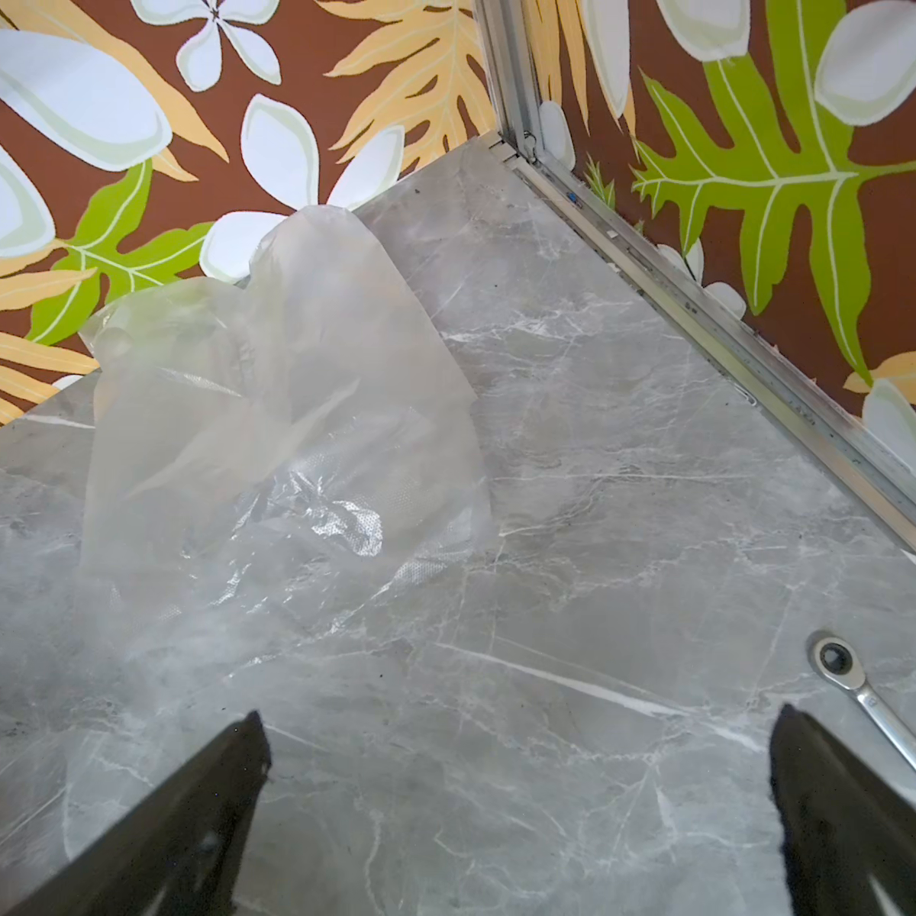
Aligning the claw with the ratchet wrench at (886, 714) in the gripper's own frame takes 17cm to the right and 11cm down.
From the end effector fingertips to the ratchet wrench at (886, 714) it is 23cm.
